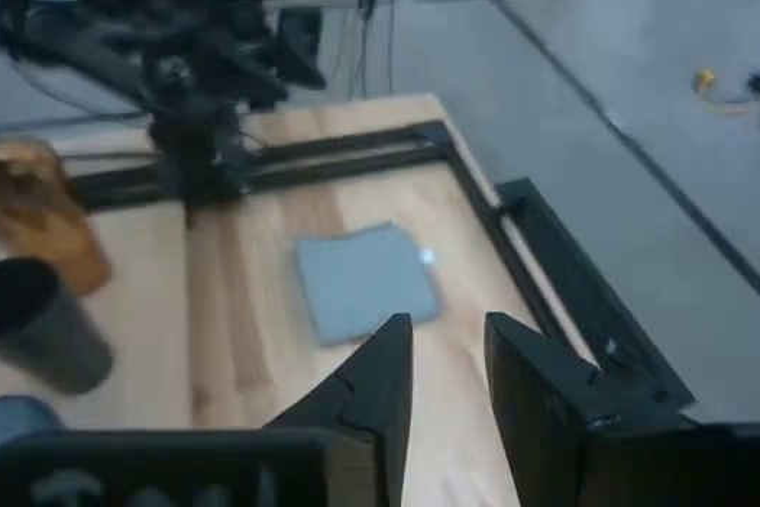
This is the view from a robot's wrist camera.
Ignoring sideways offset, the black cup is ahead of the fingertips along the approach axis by 23 centimetres.
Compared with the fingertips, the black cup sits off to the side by 32 centimetres to the left.
